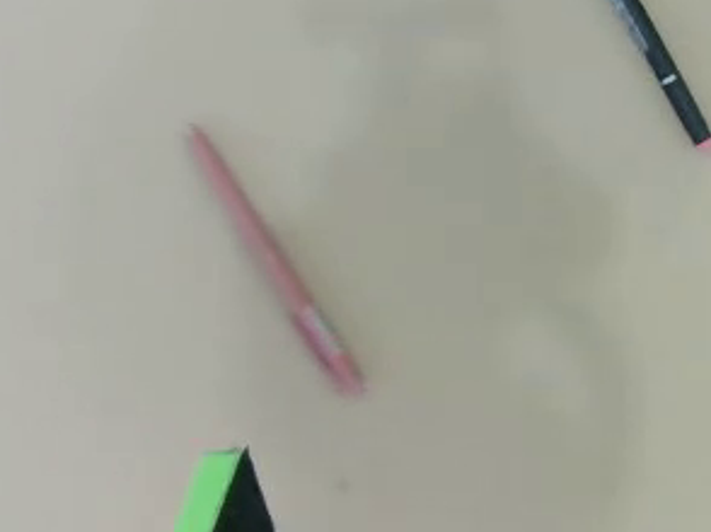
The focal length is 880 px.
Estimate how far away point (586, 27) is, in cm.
39.1
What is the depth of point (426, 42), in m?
0.389
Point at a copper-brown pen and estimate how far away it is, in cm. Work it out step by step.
Location: (272, 262)
Edges: (189, 134), (355, 392)
Apparent size = sqrt((355 - 189)^2 + (392 - 134)^2) = 307 px
Real size ≈ 14.2 cm
Depth = focal length * real size / apparent size = 880 * 14.2 / 307 = 40.7 cm
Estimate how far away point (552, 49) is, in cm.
39.1
